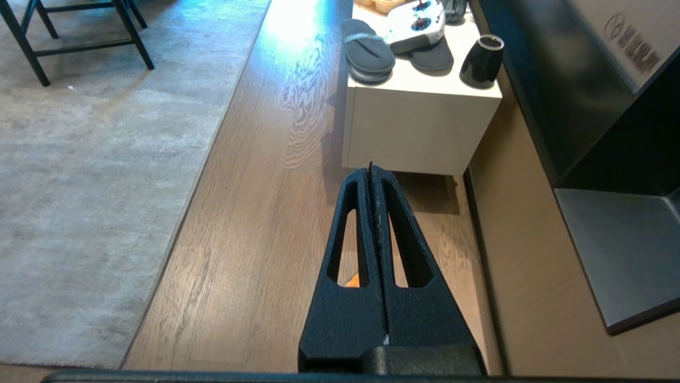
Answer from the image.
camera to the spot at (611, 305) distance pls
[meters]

0.540 m

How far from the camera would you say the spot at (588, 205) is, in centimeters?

65.9 cm

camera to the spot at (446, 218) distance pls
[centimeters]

109.4 cm

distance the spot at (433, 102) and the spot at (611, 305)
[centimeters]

55.7 cm

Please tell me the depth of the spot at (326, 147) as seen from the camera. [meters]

1.253 m

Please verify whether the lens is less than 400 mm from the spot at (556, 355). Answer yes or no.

no

